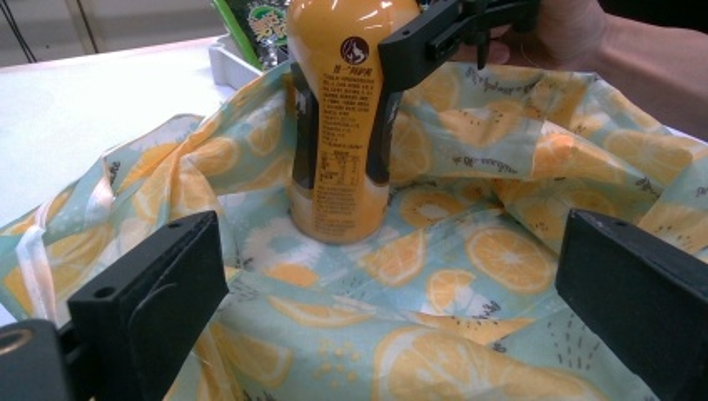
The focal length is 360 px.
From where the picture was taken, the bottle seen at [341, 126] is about 0.172 m away.
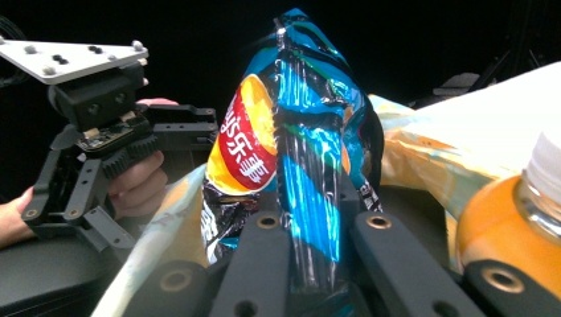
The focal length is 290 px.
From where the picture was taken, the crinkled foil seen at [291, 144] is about 0.087 m away.
